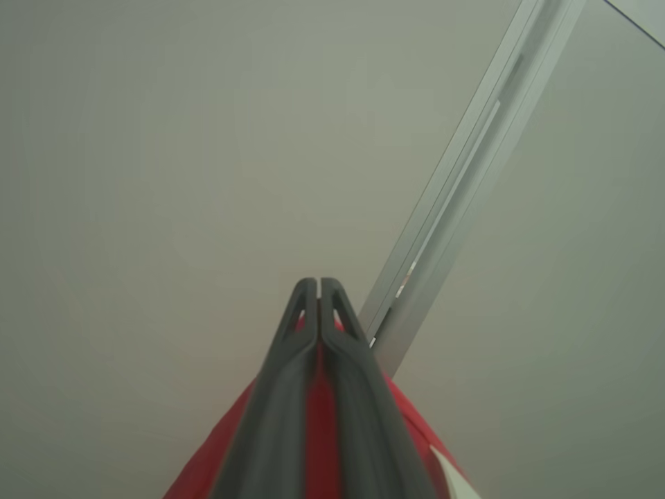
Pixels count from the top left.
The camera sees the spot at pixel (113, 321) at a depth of 30cm.
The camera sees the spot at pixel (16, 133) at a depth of 27cm.
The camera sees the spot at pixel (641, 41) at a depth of 41cm.
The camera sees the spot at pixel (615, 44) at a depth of 40cm.
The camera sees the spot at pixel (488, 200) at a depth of 38cm.
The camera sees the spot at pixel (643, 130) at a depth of 42cm.
